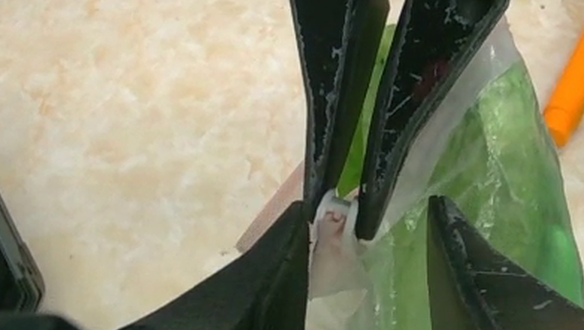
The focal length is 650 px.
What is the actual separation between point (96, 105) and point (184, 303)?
0.58 metres

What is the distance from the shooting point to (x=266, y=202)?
0.53m

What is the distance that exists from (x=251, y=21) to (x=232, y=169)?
0.20 meters

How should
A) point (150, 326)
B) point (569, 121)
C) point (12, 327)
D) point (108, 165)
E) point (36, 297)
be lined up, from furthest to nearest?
point (108, 165)
point (569, 121)
point (36, 297)
point (150, 326)
point (12, 327)

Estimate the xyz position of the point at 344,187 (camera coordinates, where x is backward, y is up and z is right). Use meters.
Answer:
(-0.159, -0.005, 0.013)

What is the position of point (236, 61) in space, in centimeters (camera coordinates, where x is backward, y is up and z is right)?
(-64.6, 10.2, -5.3)

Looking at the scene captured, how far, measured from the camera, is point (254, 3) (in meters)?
0.70

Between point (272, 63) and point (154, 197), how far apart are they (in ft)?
0.58

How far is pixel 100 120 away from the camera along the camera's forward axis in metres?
0.63

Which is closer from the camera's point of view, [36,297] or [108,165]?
[36,297]

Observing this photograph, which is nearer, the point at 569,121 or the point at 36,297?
the point at 36,297

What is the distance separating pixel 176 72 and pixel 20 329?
0.63 m

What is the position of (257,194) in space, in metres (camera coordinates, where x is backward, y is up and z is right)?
(-0.539, -0.024, -0.026)

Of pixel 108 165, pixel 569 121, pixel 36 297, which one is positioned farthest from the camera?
pixel 108 165

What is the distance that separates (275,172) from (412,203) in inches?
15.21

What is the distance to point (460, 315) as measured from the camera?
0.09m

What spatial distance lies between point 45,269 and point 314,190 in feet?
1.40

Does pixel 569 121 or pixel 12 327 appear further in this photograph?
pixel 569 121

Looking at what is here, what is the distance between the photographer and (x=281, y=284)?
3.97 inches

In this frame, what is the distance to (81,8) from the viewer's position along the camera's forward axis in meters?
0.75

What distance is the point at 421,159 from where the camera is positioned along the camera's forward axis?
0.17 meters

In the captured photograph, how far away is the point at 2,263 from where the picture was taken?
45.6 cm

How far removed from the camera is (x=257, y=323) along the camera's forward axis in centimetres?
8.4
